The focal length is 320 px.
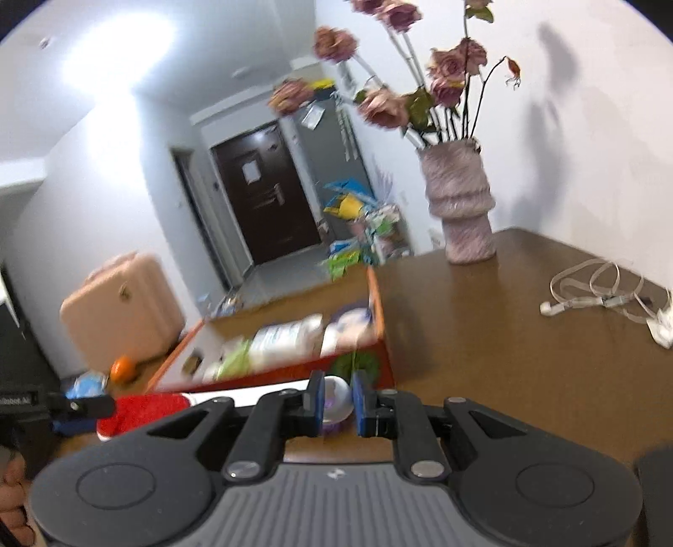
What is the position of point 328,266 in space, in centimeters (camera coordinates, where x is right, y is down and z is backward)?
(-8.3, -34.5, -299.7)

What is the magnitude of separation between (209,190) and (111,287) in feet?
13.212

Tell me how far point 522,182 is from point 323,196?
8.598ft

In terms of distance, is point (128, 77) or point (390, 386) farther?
point (128, 77)

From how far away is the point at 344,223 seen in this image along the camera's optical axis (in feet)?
10.178

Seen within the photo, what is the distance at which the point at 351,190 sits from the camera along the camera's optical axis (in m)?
2.576

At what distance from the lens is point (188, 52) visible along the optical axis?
2.060m

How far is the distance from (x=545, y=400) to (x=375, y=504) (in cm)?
27.4

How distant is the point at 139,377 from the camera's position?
1.964ft

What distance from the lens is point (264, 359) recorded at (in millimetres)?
435

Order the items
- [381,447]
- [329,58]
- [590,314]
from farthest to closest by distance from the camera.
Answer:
[329,58]
[590,314]
[381,447]

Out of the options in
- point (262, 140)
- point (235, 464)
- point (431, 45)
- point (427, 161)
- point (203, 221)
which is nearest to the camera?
point (235, 464)

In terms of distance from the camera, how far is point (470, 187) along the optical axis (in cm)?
50.7

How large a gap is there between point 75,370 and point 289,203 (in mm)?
4013

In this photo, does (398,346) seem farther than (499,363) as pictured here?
Yes

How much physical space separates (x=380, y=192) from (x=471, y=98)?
79.86 inches

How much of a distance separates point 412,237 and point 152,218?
231.8 cm

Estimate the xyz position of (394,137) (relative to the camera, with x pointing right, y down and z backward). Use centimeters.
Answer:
(32.5, -93.8, -159.5)

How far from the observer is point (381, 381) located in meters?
0.330

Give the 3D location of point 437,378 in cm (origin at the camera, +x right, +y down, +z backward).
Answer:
(11.1, 8.5, -32.9)

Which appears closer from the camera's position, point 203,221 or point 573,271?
point 573,271

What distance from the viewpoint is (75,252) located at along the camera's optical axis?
98.38 inches

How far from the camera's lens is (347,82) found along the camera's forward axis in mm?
2022
